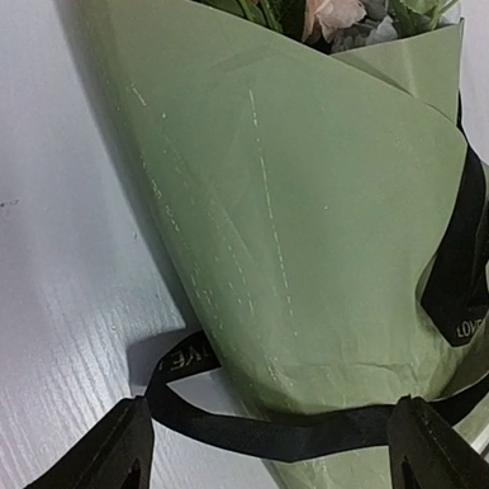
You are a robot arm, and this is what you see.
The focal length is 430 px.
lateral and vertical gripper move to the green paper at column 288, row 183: right: 4 mm, up: 19 mm
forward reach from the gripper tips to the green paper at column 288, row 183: 97 mm
